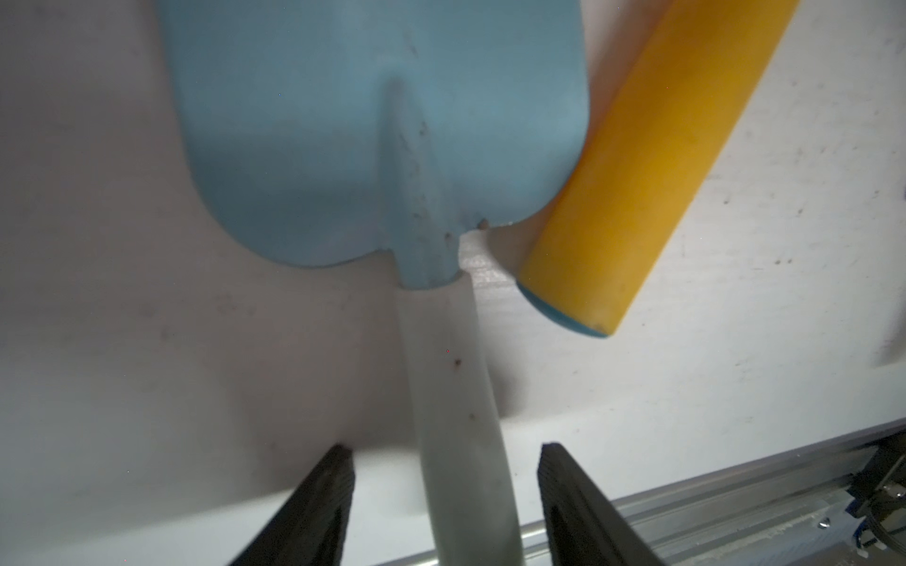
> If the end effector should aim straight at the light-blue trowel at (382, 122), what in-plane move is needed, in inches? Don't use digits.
Left: one inch, up: three inches
